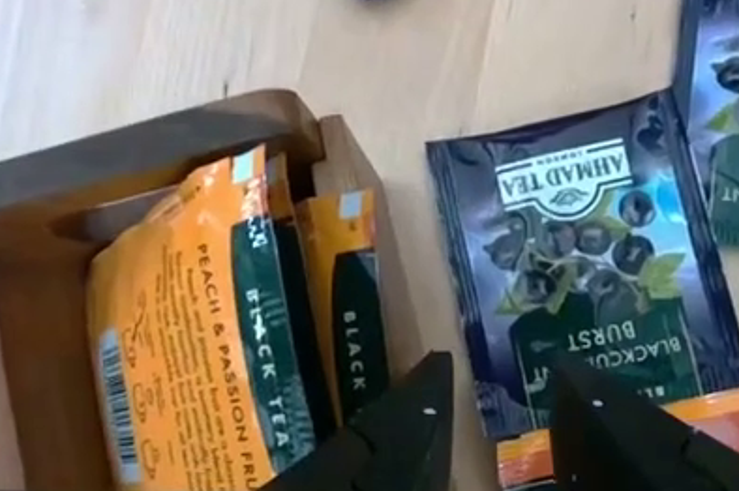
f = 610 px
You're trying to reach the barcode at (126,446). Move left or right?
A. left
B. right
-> A.
